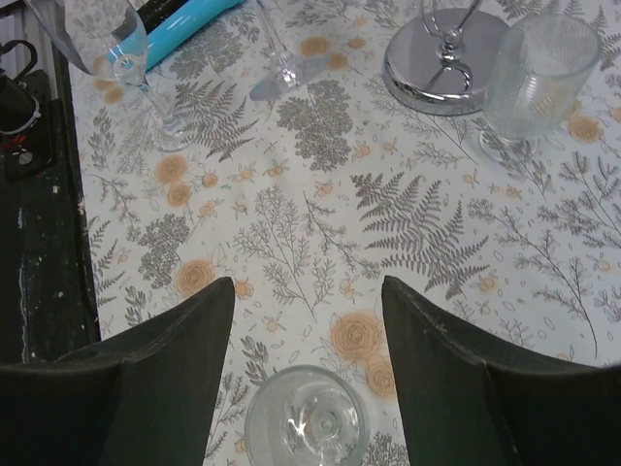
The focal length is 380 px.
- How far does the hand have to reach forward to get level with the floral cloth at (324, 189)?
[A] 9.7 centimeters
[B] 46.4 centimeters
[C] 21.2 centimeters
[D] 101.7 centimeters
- [C]
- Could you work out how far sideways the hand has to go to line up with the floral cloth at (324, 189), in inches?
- right 0.6 inches
